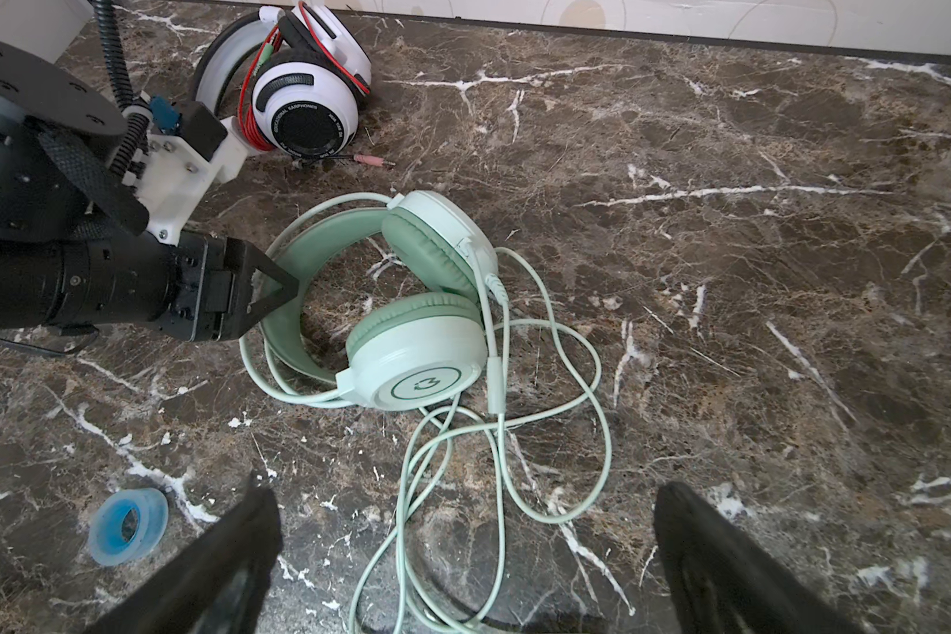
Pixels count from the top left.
Sliding the pale mint-green headphones at pixel x=420, y=355 over to the small blue tape roll at pixel x=128, y=526 would move it in the image in this vertical direction: down.
direction to move the white-and-black headphones at pixel x=306, y=93 to reach the small blue tape roll at pixel x=128, y=526, left or right: left
Left/right direction to push the small blue tape roll at pixel x=128, y=526 to the pale mint-green headphones at pixel x=420, y=355: right.
